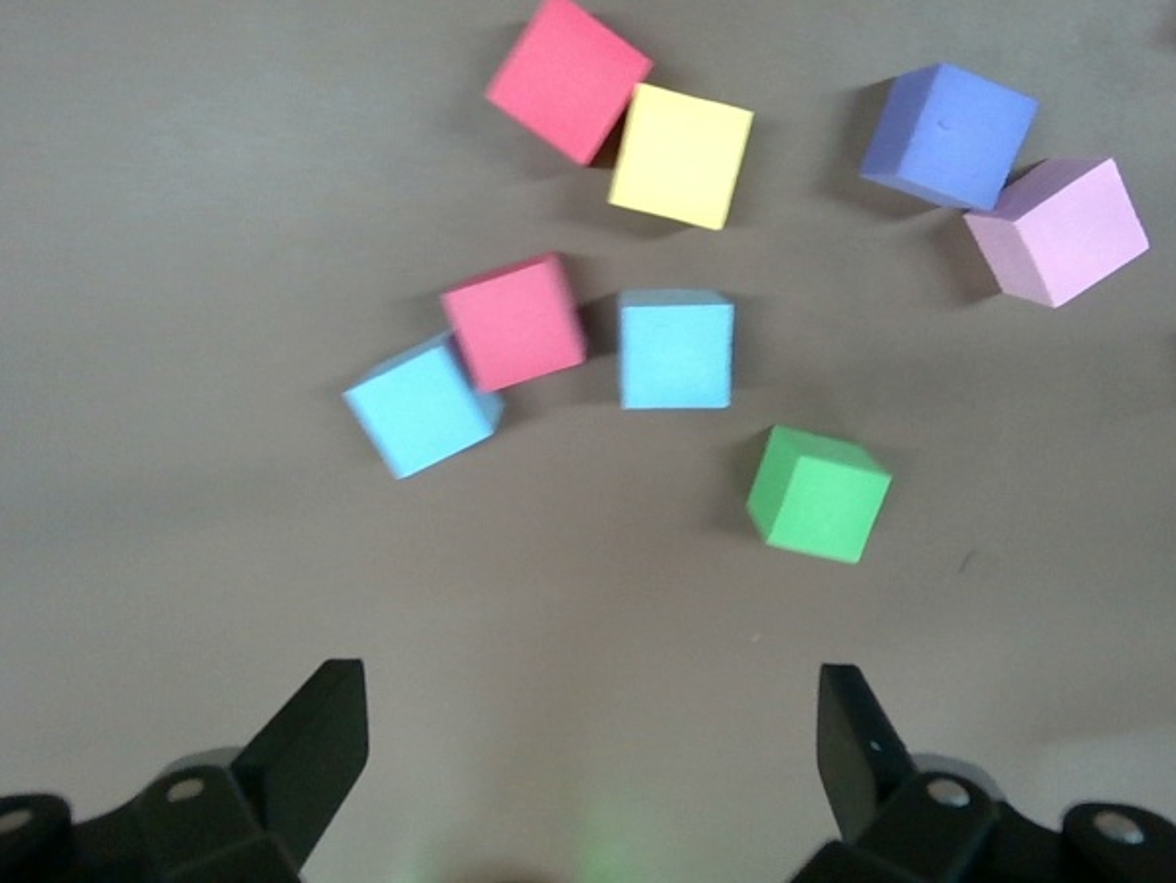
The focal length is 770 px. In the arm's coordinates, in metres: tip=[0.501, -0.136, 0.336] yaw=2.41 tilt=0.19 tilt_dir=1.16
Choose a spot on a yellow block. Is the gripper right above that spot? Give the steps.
Yellow block: pixel (684, 141)
Going straight down, the gripper lands at: (590, 371)
Offset right in the picture ≈ 0.053 m
Offset up in the picture ≈ 0.135 m
Picture right, in the arm's axes = (cos(yaw), sin(yaw)) = (cos(2.41), sin(2.41)) = (-0.744, 0.668)
Picture up, in the arm's axes = (-sin(yaw), cos(yaw)) = (-0.668, -0.744)
Move = offset right × picture right + offset up × picture up = 0.053 × (-0.744, 0.668) + 0.135 × (-0.668, -0.744) = (-0.130, -0.065) m
Target = tip + move = (0.501, -0.136) + (-0.130, -0.065) = (0.371, -0.201) m
Distance to move = √((-0.130)² + (-0.065)²) = 0.145 m
Lined up (within 0.02 m)? 0.145 ≥ 0.02, so no
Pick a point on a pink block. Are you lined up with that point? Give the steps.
Pink block: pixel (565, 82)
Going straight down, the gripper lands at: (590, 371)
Offset right in the picture ≈ -0.007 m
Offset up in the picture ≈ 0.165 m
Picture right, in the arm's axes = (cos(yaw), sin(yaw)) = (cos(2.41), sin(2.41)) = (-0.744, 0.668)
Picture up, in the arm's axes = (-sin(yaw), cos(yaw)) = (-0.668, -0.744)
Move = offset right × picture right + offset up × picture up = -0.007 × (-0.744, 0.668) + 0.165 × (-0.668, -0.744) = (-0.105, -0.127) m
Target = tip + move = (0.501, -0.136) + (-0.105, -0.127) = (0.396, -0.263) m
Distance to move = √((-0.105)² + (-0.127)²) = 0.165 m
Lined up (within 0.02 m)? 0.165 ≥ 0.02, so no
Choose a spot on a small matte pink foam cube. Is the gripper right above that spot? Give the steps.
Small matte pink foam cube: pixel (1062, 228)
Going straight down, the gripper lands at: (590, 371)
Offset right in the picture ≈ 0.266 m
Offset up in the picture ≈ 0.087 m
Picture right, in the arm's axes = (cos(yaw), sin(yaw)) = (cos(2.41), sin(2.41)) = (-0.744, 0.668)
Picture up, in the arm's axes = (-sin(yaw), cos(yaw)) = (-0.668, -0.744)
Move = offset right × picture right + offset up × picture up = 0.266 × (-0.744, 0.668) + 0.087 × (-0.668, -0.744) = (-0.256, 0.113) m
Target = tip + move = (0.501, -0.136) + (-0.256, 0.113) = (0.245, -0.023) m
Distance to move = √((-0.256)² + 0.113²) = 0.280 m
Lined up (within 0.02 m)? 0.280 ≥ 0.02, so no
